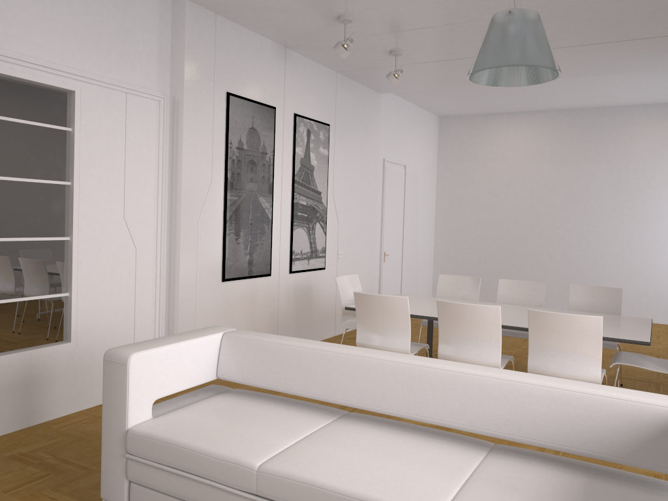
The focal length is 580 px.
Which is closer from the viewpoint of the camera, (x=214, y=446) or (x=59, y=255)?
(x=214, y=446)

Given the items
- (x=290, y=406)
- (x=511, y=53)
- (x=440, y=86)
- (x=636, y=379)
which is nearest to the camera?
(x=511, y=53)

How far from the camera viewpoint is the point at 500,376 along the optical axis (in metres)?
2.49

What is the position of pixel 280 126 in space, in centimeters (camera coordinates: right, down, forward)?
(-57, -119, 618)

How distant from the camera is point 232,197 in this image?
18.1ft

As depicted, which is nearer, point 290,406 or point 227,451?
point 227,451

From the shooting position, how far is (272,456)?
2.39 m

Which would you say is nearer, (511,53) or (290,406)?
(511,53)

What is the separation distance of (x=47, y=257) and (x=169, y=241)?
1097 millimetres

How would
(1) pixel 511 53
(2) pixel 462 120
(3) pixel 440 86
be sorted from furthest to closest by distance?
1. (2) pixel 462 120
2. (3) pixel 440 86
3. (1) pixel 511 53

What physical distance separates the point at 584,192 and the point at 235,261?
264 inches

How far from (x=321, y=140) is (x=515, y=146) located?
4806 millimetres

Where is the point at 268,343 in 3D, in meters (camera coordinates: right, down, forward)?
(-0.35, 0.56, 3.08)

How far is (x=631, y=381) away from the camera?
570 centimetres

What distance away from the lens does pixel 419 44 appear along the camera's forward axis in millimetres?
5950

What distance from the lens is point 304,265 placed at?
6.70 metres

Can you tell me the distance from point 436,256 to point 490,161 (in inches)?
79.2

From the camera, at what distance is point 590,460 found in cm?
373

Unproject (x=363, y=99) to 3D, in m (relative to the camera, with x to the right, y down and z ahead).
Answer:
(0.40, -1.88, 7.84)

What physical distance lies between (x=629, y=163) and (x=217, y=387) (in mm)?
8408

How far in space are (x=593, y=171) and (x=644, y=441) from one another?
27.3 ft

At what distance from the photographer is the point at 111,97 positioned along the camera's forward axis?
448 centimetres

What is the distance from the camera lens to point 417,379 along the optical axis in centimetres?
265
